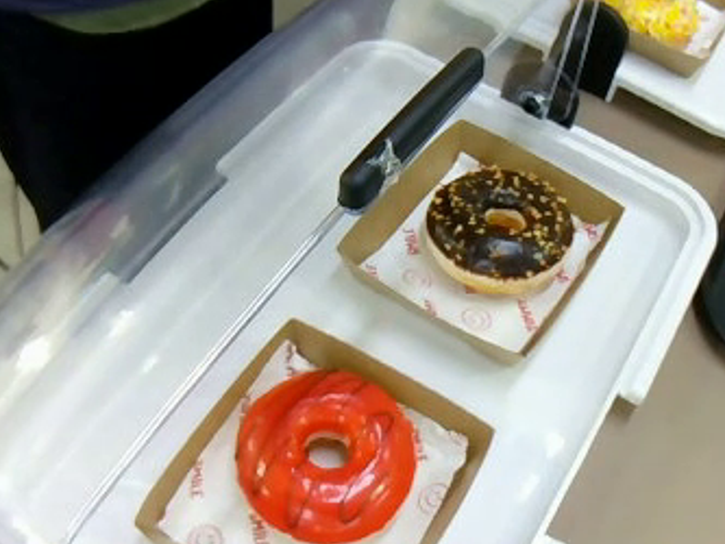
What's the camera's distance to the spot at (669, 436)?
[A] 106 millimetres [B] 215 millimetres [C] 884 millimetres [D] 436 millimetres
[D]

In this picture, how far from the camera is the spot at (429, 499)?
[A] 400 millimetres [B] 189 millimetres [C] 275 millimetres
[A]

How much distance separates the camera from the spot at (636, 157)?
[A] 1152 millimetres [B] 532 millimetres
[B]

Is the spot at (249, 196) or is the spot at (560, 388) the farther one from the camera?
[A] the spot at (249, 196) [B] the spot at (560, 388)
[A]

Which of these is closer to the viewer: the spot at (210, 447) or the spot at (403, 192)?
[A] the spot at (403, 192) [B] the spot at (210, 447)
[B]

